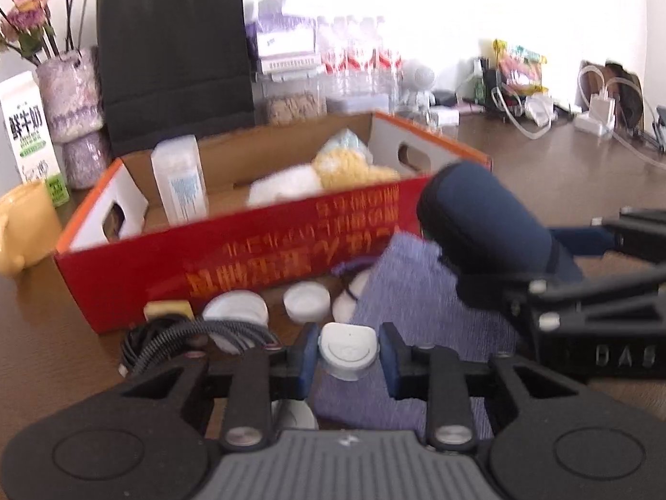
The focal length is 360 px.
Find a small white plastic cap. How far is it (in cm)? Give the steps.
Pixel: (348, 348)
Edges: (344, 380), (350, 324)
Span in the image = √((350 − 344)² + (380 − 324)²) = 56 px
Actual span ≈ 2.2 cm
Distance from the camera = focal length × actual span ÷ span in the image = 360 × 2.2 ÷ 56 = 14.1 cm
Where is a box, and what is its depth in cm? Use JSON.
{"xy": [118, 257], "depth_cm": 19.0}
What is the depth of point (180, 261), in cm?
20.8
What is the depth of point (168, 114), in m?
0.508
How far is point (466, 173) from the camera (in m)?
0.175
